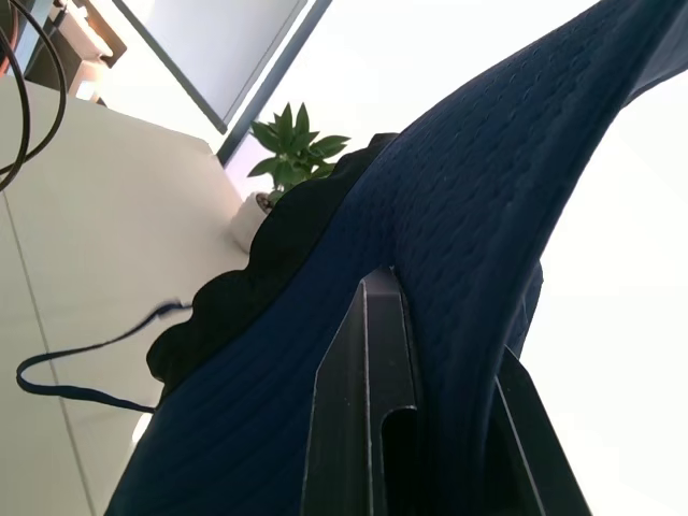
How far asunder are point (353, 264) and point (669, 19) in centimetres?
8.6

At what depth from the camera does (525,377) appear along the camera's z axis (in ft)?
0.214

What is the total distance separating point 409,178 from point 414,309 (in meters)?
0.047

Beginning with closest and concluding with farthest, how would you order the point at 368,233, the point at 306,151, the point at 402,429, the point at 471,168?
the point at 402,429, the point at 471,168, the point at 368,233, the point at 306,151

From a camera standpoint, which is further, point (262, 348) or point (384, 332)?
point (262, 348)

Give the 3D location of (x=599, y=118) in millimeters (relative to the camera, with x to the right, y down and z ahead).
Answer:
(39, -21, 63)

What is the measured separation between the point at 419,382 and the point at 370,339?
10 mm

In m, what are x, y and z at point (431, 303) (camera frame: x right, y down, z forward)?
(0.016, 0.008, 0.072)

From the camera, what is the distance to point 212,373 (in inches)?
5.18

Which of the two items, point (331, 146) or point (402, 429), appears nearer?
point (402, 429)

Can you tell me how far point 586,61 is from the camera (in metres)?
0.070

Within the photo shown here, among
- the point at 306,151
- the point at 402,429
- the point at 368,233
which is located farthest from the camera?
the point at 306,151

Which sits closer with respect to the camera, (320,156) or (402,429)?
(402,429)

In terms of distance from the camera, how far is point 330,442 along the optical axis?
0.190 feet

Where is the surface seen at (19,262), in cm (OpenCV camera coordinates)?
(-32.5, 0.5, 42.8)

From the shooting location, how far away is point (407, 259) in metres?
0.089

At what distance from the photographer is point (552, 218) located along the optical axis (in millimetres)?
63

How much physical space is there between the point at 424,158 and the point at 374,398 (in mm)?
67

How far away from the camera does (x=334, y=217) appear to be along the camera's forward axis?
142 millimetres

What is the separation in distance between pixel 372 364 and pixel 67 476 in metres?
0.360

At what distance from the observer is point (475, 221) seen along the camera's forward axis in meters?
0.072

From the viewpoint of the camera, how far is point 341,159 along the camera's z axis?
172 millimetres
